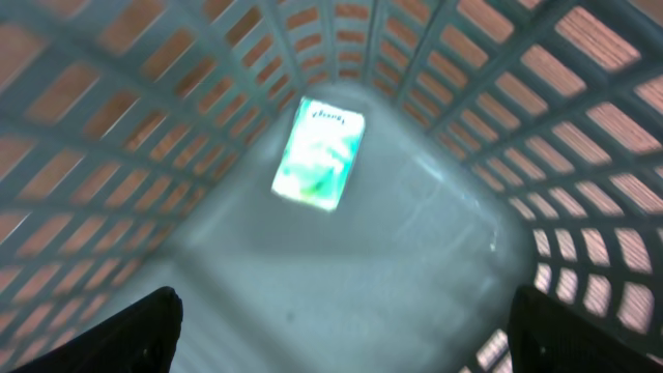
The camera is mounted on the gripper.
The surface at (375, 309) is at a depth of 270 mm.
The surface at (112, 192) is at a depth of 183 mm.
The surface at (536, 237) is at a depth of 244 mm.
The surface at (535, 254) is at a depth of 249 mm.
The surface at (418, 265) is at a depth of 271 mm.
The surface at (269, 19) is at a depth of 178 mm.
